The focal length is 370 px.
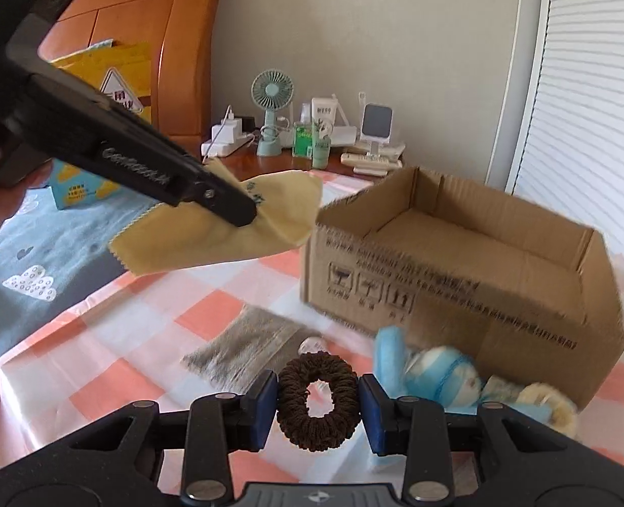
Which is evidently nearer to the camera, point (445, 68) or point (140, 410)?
point (140, 410)

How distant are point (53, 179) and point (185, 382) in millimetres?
639

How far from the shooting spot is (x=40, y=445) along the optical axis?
0.175m

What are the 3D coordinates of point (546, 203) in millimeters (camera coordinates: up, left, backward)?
(133, -552, -766)

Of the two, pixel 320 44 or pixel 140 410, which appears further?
pixel 320 44

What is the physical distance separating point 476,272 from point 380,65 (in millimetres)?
792

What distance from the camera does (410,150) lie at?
3.450ft

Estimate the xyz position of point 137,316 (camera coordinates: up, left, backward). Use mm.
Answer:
(-52, 152, -298)

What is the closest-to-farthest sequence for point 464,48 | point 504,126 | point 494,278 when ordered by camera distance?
point 494,278 → point 464,48 → point 504,126

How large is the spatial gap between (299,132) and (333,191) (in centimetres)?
35.7

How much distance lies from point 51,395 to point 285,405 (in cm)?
20.5

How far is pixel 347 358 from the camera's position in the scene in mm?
272

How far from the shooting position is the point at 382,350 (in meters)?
0.219

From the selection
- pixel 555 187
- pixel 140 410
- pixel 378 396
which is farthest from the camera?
pixel 555 187

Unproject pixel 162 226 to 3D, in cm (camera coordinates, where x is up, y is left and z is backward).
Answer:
(1.6, 8.0, -19.3)

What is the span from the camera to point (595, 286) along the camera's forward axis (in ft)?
0.958

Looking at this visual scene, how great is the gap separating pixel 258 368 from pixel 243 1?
3.350 ft

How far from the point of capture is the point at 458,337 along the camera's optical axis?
24.5 centimetres

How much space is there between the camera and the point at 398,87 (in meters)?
0.963

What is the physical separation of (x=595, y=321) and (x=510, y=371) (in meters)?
0.114

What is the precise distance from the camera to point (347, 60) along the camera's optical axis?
3.095 ft

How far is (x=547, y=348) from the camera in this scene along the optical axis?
207 millimetres
